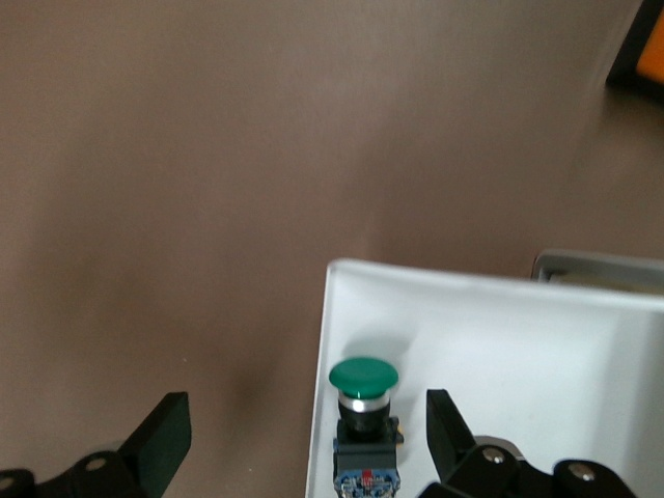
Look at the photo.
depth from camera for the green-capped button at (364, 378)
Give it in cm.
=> 24.7 centimetres
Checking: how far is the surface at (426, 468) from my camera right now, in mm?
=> 310 millimetres
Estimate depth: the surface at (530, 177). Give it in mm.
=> 308 millimetres
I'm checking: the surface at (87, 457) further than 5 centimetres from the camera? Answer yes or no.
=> yes
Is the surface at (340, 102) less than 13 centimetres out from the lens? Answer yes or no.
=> no
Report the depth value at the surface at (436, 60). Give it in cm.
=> 30.1 centimetres
